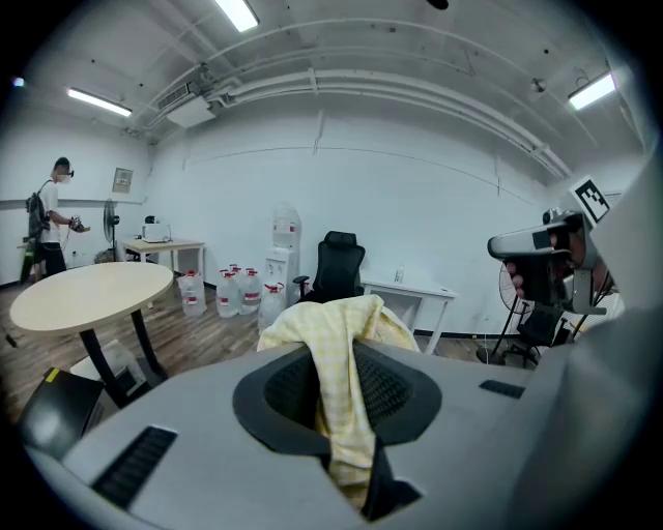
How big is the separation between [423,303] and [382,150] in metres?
2.102

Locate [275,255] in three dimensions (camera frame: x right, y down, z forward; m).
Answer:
(-0.661, -0.098, 1.789)

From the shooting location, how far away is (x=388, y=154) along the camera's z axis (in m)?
1.750

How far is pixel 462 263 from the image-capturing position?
5.687ft

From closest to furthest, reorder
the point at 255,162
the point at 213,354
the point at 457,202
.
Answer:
the point at 213,354, the point at 457,202, the point at 255,162

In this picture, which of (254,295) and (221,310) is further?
(254,295)

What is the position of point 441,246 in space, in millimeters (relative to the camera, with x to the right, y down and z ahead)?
(1428, -214, 1765)

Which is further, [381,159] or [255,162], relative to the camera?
[255,162]

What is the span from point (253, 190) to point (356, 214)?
159.6 cm

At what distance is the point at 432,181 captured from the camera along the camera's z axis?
1.691 m

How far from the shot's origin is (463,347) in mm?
1546

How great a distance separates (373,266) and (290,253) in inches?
40.99

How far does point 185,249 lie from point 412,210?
413.0 centimetres

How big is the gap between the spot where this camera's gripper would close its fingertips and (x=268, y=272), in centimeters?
190.1

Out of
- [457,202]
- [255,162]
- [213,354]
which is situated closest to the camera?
[213,354]

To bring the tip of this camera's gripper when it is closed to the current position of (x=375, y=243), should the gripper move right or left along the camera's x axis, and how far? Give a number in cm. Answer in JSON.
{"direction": "right", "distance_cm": 55.1}

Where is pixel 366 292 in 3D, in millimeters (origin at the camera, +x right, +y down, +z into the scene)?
(313, 258, 1354)

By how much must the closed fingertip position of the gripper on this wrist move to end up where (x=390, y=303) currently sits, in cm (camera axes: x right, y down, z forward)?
(78.0, 48.7, 186.6)

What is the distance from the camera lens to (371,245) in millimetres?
1921

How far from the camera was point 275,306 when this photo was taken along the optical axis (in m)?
1.565

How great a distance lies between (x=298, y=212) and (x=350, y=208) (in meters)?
0.692

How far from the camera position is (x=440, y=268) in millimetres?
1796

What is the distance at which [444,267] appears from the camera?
1785 millimetres

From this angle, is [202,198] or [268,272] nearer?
[268,272]

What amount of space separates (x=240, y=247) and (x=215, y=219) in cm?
75.1

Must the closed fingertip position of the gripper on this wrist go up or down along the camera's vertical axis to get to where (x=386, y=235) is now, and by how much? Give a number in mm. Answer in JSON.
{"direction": "up", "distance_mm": 404}

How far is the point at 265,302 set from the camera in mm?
1556
